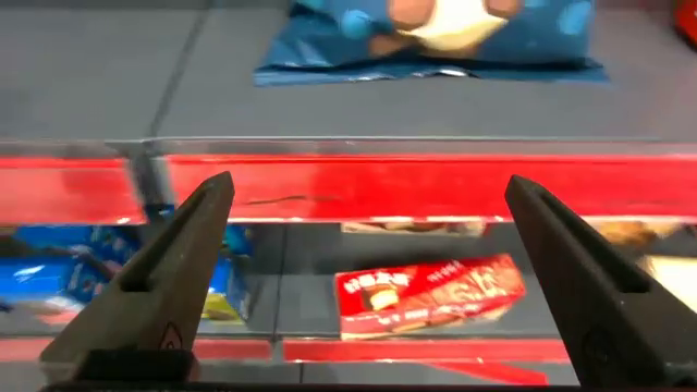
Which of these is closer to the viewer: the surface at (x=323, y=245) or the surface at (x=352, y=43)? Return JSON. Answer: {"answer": "surface at (x=352, y=43)"}
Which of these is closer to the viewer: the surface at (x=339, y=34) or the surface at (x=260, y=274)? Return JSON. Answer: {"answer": "surface at (x=339, y=34)"}
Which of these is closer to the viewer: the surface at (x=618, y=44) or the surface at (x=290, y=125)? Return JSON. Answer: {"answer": "surface at (x=290, y=125)"}
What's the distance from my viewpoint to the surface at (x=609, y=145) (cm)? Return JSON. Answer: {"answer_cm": 18.7}
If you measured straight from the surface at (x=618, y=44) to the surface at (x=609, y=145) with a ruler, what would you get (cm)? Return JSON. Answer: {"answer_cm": 10.3}
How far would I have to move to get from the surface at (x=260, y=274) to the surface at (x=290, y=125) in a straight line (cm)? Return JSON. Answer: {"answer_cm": 43.7}
